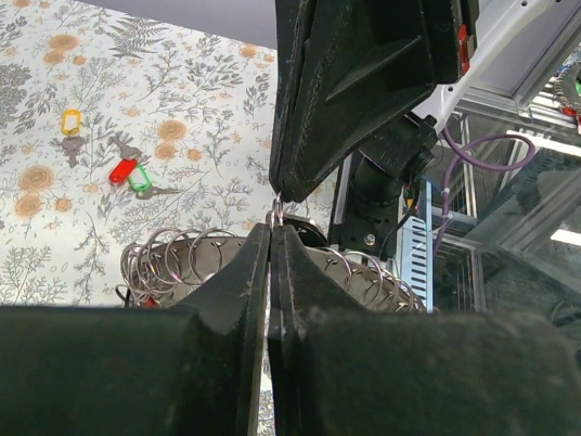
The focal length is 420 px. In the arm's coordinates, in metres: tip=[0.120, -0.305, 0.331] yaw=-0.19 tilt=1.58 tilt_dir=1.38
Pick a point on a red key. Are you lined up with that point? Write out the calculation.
Red key: pixel (120, 172)
Going straight down, the gripper lands at: (223, 422)
Error right in the picture ≈ -0.152 m
Error up in the picture ≈ 0.273 m
Picture right, in the arm's axes = (cos(yaw), sin(yaw)) = (cos(-0.19), sin(-0.19)) = (0.982, -0.189)
Picture up, in the arm's axes = (-sin(yaw), cos(yaw)) = (0.189, 0.982)
Move = error right * picture right + error up * picture up = -0.152 * (0.982, -0.189) + 0.273 * (0.189, 0.982) = (-0.098, 0.297) m
New position = tip + move = (0.120, -0.305) + (-0.098, 0.297) = (0.022, -0.008) m
Distance to move = sqrt((-0.098)^2 + 0.297^2) = 0.313 m
Lined up (within 0.02 m)? 0.313 >= 0.02, so no
